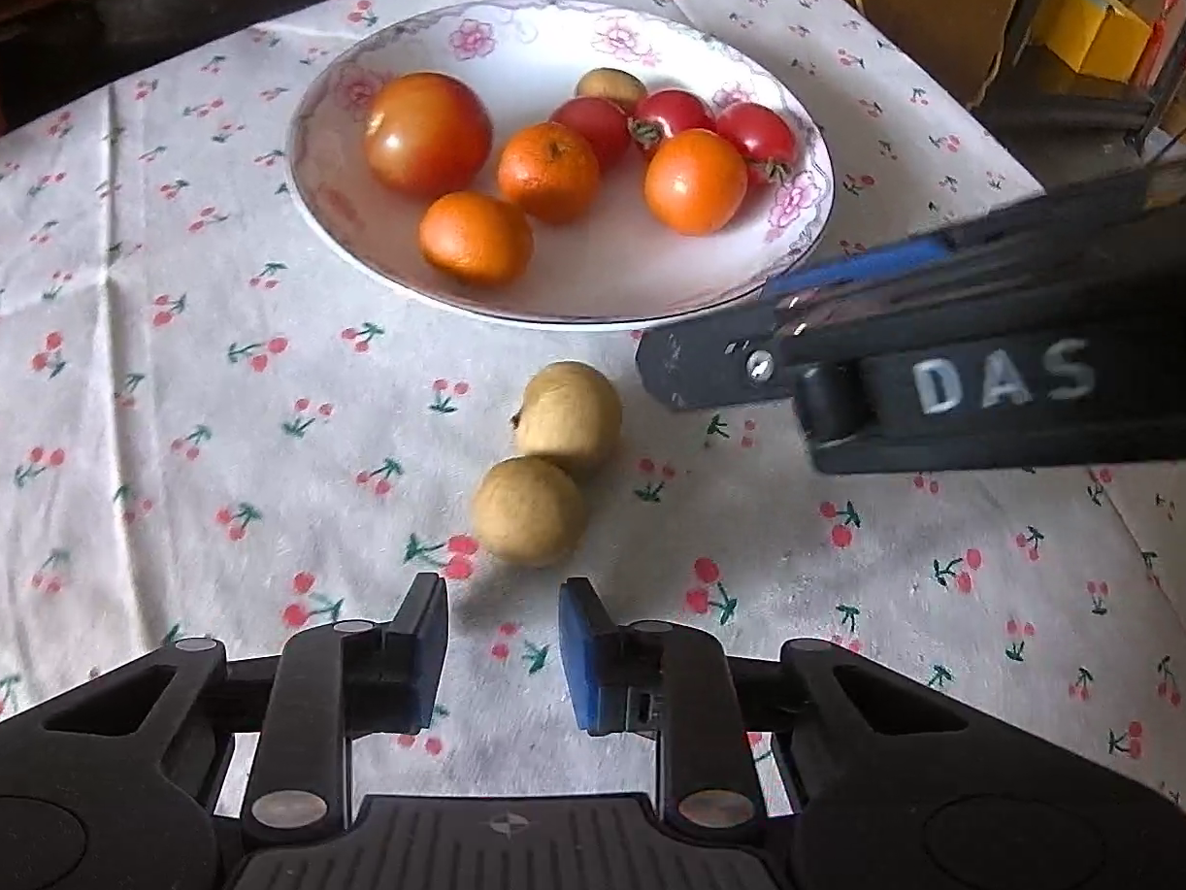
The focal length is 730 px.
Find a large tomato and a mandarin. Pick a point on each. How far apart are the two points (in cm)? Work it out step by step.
Large tomato: pixel (425, 133), depth ≈ 21.3 cm
Mandarin: pixel (474, 238), depth ≈ 19.3 cm
Difference in the image plane ≈ 4.3 cm
Depth difference = 21.3 - 19.3 = 2.0 cm
Total distance = √(difference in the image plane² + depth difference²) = √(4.3² + 2.0²) = 4.7 cm
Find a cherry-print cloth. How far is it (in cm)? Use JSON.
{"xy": [102, 409], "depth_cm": 20.0}
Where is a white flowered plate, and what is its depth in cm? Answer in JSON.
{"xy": [614, 269], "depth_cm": 22.5}
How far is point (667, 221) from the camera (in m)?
0.222
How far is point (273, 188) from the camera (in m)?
0.254
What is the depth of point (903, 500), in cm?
19.0
